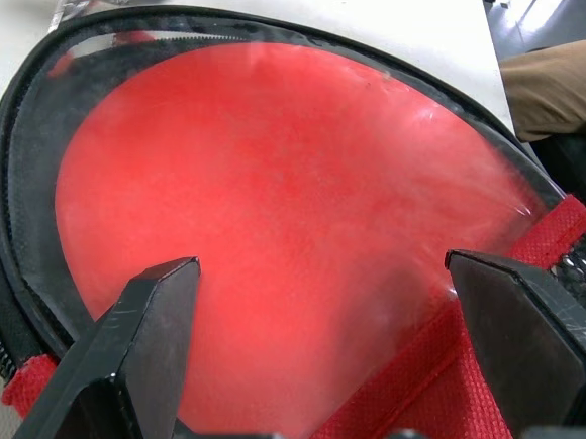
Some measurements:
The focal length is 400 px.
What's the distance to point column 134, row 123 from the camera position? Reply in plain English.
13.2 cm or so.
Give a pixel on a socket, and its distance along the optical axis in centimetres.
I can't spot any socket.
